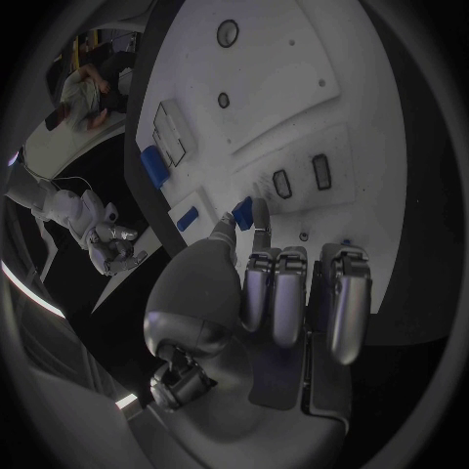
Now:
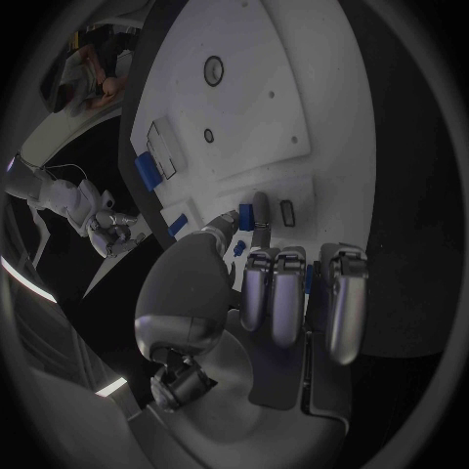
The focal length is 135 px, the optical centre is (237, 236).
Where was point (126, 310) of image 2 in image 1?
[136, 324]
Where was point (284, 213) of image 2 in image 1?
[318, 173]
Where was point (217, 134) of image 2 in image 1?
[233, 96]
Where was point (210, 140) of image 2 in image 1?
[225, 104]
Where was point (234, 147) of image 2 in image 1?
[254, 104]
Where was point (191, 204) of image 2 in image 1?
[202, 193]
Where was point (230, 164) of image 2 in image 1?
[249, 126]
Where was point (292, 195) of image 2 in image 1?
[326, 147]
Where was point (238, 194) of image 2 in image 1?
[260, 164]
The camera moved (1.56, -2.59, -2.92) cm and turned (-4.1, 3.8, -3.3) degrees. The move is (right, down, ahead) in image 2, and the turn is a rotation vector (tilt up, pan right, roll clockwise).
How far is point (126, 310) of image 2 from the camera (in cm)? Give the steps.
Same point in image 1: (136, 324)
Lens distortion: too large to triangulate
Depth ≈ 94.4 cm
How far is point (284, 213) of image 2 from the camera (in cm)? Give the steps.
Same point in image 1: (318, 173)
Lens distortion: too large to triangulate
Depth ≈ 12.1 cm
